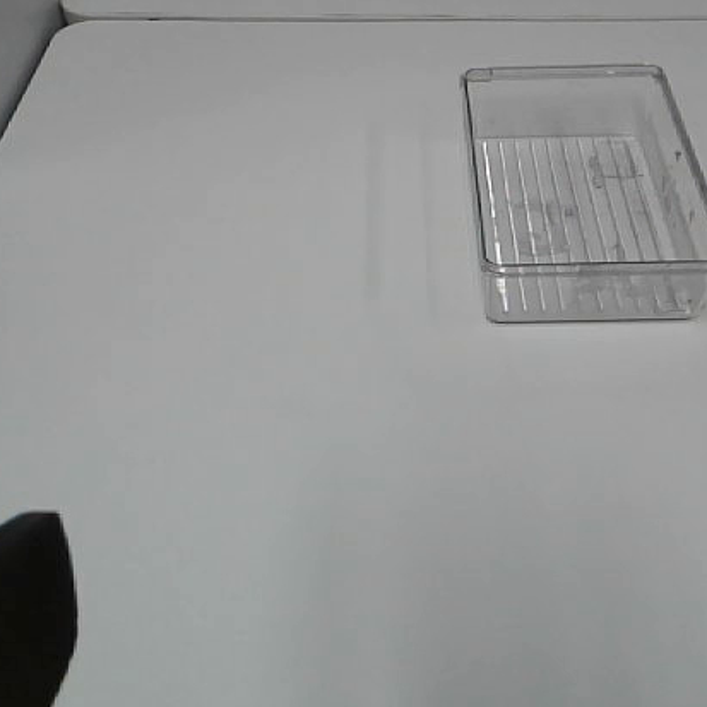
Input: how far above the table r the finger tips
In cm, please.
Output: 24.6
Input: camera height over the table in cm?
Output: 35.9
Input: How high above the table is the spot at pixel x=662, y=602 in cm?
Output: 0.0
